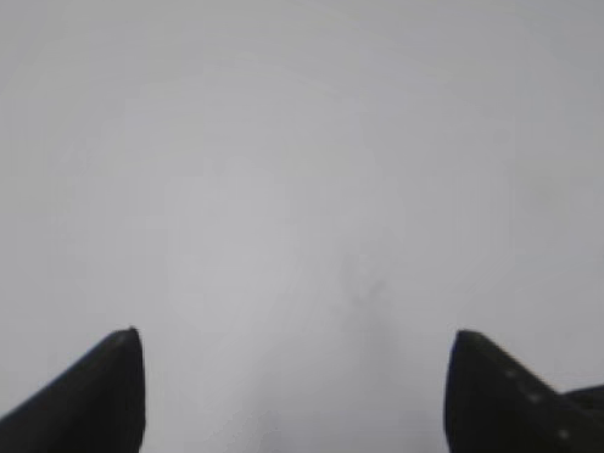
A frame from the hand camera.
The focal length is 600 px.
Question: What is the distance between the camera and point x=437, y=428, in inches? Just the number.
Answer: 10.4

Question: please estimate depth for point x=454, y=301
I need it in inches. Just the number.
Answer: 11.0

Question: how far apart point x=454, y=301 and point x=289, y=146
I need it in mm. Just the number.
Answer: 107

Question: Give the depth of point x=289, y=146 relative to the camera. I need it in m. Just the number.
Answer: 0.294

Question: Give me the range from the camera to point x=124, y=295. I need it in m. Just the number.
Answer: 0.272

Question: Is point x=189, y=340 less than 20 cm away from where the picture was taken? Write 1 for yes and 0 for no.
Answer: 0

